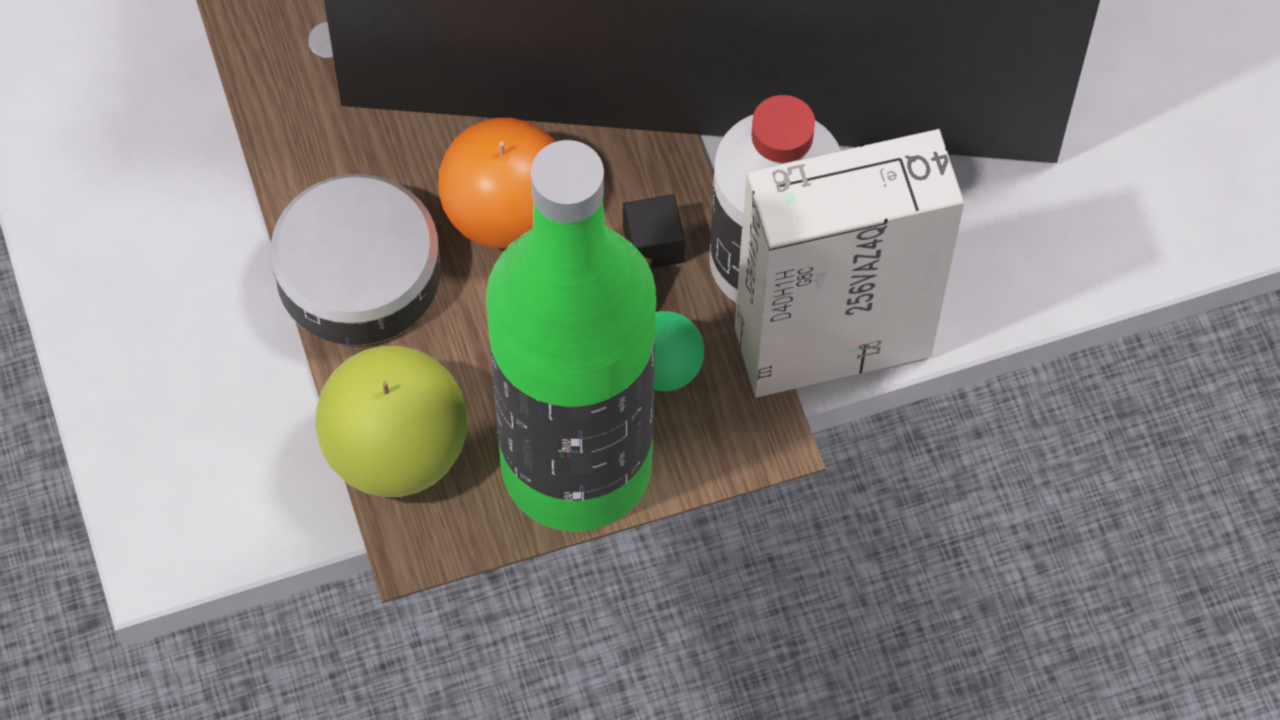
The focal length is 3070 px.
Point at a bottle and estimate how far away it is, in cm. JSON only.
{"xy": [572, 352], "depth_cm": 135.2}
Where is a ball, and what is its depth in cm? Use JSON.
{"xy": [676, 351], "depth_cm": 152.9}
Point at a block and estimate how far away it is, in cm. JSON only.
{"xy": [655, 229], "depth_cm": 157.0}
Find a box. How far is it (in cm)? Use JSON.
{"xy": [845, 261], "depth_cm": 144.3}
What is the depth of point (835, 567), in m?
2.479
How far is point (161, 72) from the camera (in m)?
1.642
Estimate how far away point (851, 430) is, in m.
2.531
